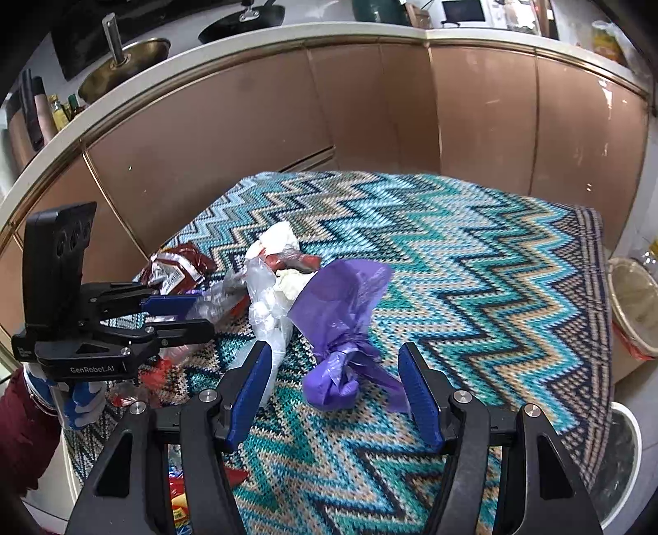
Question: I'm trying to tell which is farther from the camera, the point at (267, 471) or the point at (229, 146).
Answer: the point at (229, 146)

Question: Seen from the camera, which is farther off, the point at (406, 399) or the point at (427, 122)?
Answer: the point at (427, 122)

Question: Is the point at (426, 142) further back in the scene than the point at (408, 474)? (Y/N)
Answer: Y

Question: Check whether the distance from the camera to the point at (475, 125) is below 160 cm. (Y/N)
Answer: Y

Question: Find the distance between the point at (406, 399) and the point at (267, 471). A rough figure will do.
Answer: ~10 cm

